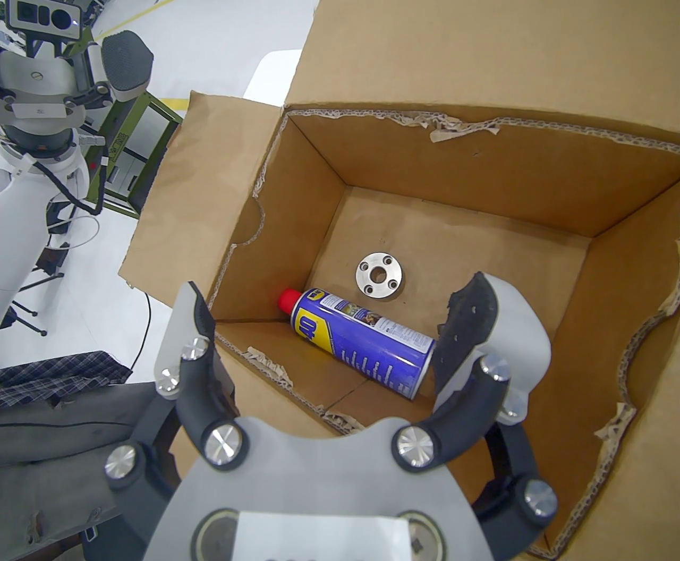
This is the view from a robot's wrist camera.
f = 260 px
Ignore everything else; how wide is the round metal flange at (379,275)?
It measures about 0.058 meters.
